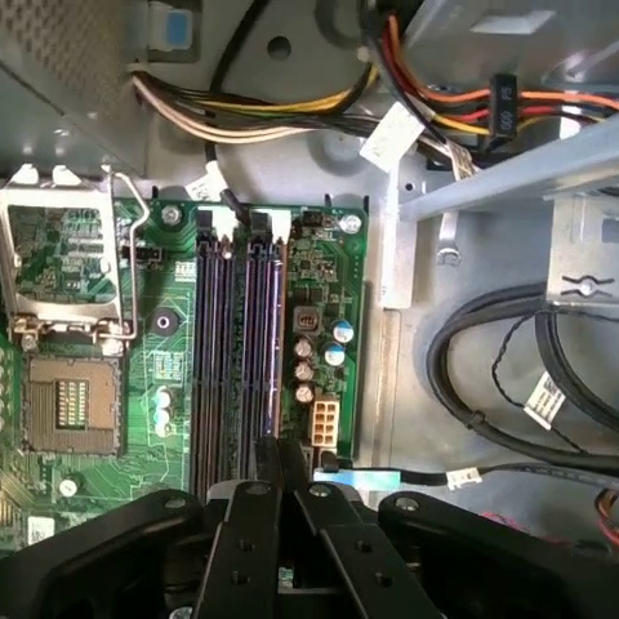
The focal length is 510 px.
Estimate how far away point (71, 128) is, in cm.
13.4
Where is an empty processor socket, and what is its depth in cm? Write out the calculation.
Position in the image: (67, 386)
Opposite edges: (73, 359), (73, 451)
Size in the image = 451 - 359 = 92 px
True size ≈ 4.0 cm
Distance from the camera = focal length * true size / size in the image = 510 * 4.0 / 92 = 22.2 cm
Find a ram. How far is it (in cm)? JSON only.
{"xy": [276, 338], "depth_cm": 19.6}
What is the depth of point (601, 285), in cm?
16.4
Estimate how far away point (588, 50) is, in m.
0.160
